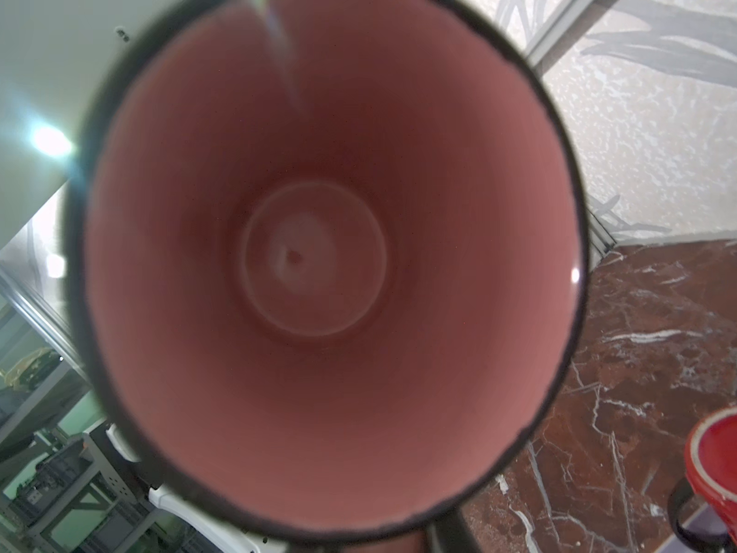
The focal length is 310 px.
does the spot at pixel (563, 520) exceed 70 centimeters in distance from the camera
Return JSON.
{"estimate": false}
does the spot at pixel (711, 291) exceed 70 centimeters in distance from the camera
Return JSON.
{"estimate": false}
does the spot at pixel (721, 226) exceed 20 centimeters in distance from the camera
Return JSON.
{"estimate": true}
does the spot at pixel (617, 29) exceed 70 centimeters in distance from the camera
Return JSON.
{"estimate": false}
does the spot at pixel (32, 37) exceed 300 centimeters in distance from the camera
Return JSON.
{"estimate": false}
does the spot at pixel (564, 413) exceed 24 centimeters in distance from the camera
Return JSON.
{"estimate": true}
